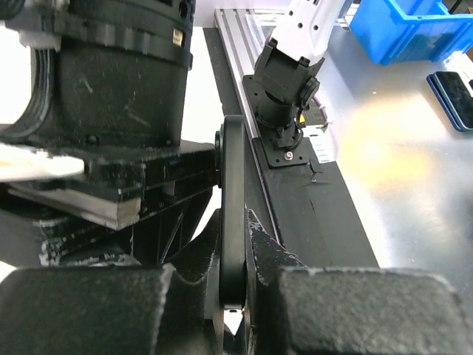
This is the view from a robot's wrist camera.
How far is the phone from me, looking through this camera?
104 millimeters
Whats the length of the phone
75 millimeters
What depth does the camera see the flat black plate at?
93 millimeters
